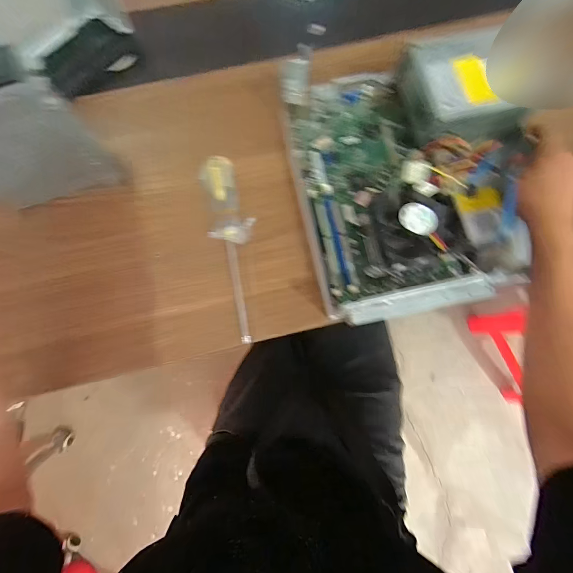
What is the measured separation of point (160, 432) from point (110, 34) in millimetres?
1048

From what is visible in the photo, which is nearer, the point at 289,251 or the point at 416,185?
the point at 416,185

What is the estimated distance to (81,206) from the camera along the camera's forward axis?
0.429m

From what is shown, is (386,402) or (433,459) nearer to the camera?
(386,402)

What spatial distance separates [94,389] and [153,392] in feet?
0.629

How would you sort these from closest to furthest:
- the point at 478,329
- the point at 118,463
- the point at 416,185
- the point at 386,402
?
1. the point at 416,185
2. the point at 386,402
3. the point at 118,463
4. the point at 478,329

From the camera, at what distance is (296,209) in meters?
0.436

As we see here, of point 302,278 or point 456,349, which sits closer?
point 302,278

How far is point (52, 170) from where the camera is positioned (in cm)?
38.0

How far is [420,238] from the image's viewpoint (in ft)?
1.158

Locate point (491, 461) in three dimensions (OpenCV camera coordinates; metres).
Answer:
(0.676, 0.578, 1.010)

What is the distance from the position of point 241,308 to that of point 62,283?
0.242 metres

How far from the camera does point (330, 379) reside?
46.8 cm

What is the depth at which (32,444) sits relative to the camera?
3.126ft

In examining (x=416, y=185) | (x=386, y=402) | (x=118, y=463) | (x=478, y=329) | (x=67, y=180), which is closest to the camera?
(x=416, y=185)

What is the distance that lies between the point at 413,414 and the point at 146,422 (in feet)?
3.007

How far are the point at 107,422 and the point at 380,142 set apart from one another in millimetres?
1150

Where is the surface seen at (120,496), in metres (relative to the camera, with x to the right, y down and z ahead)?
(-0.538, 0.679, 0.991)

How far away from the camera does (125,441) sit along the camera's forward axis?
3.349 feet

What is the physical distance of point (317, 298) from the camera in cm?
40.6

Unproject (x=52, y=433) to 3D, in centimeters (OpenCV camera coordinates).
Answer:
(-74.9, 47.1, 98.3)

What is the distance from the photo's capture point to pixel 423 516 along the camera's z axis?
981 millimetres

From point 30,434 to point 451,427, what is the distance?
1.367 metres
